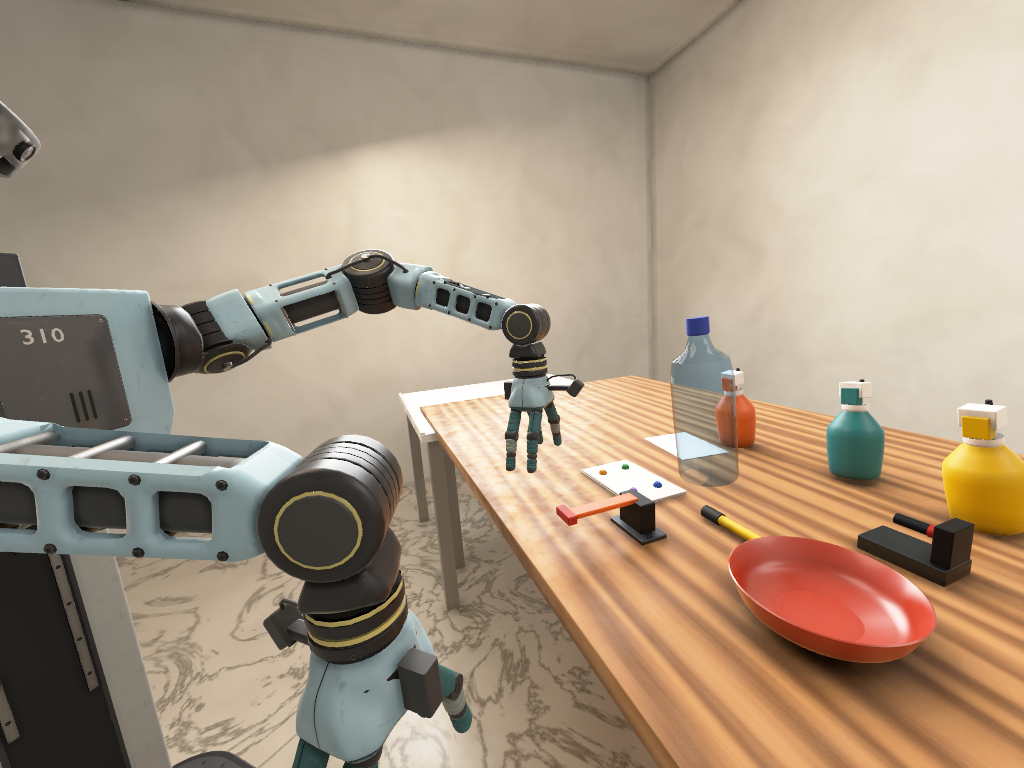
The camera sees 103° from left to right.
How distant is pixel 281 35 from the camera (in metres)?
2.190

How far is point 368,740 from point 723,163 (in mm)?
3062

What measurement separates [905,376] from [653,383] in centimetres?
106.9

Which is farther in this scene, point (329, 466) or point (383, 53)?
point (383, 53)

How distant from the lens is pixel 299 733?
0.242 meters

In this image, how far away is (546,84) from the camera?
2.719 m

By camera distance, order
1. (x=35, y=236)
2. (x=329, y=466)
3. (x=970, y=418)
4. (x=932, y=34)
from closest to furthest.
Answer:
(x=329, y=466)
(x=970, y=418)
(x=932, y=34)
(x=35, y=236)

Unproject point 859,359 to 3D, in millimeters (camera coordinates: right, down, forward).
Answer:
(1650, -116, 1953)

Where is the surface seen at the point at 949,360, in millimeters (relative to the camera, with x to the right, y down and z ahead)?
(1760, -95, 1654)

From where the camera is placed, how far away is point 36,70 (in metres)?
1.892

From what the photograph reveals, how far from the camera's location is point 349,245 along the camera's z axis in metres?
2.449

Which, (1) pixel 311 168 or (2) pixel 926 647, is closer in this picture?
(2) pixel 926 647

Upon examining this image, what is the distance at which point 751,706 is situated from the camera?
39.3 cm

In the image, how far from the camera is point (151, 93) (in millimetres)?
2042

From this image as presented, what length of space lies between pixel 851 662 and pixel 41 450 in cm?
69.5

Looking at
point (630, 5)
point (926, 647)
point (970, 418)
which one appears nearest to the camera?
point (926, 647)

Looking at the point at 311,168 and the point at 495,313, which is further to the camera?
the point at 311,168

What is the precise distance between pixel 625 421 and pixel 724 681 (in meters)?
0.952

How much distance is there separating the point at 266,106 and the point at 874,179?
3.001 m

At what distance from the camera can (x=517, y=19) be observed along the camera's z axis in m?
2.284

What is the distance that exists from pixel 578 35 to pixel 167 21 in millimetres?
2160

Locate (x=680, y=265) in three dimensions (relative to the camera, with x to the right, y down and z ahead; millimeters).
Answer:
(1201, -845, 2931)

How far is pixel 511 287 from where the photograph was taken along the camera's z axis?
2.838 m
